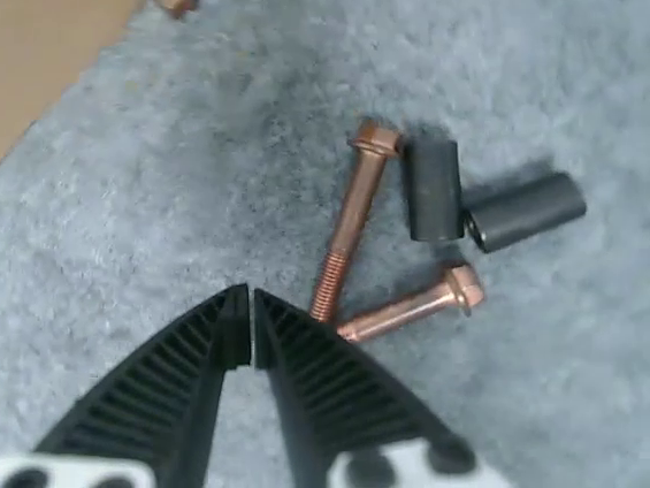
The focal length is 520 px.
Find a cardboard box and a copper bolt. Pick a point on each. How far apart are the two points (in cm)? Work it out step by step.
Cardboard box: pixel (17, 10), depth: about 16.5 cm
Copper bolt: pixel (459, 289), depth: about 17.3 cm
Difference in the image plane: about 16.8 cm
Depth difference = 17.3 - 16.5 = 0.8 cm
Total distance = sqrt(difference in the image plane^2 + depth difference^2) = sqrt(16.8^2 + 0.8^2) = 16.8 cm
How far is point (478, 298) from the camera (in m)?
0.172
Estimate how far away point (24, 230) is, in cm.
21.7
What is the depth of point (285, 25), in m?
0.200
